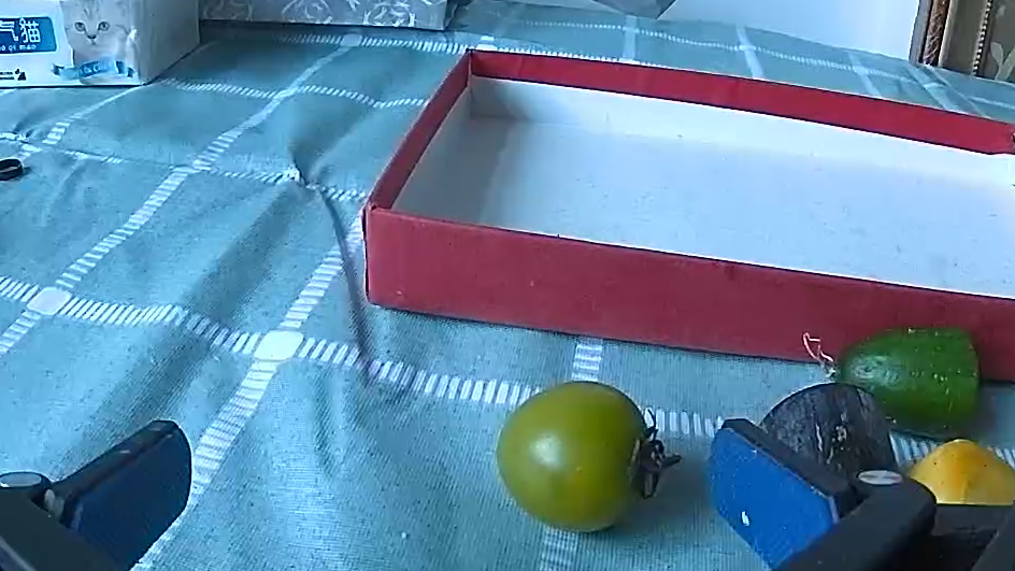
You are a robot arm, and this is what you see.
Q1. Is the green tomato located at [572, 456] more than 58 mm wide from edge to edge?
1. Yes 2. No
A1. 2

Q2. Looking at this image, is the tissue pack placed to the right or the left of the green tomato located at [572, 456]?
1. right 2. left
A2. 2

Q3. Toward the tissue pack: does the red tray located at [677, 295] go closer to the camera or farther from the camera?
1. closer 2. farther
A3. 2

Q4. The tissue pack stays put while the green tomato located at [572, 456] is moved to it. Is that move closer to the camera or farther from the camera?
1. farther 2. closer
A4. 1

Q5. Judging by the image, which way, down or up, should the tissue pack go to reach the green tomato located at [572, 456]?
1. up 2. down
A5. 2

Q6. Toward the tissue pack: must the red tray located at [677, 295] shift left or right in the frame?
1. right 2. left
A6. 2

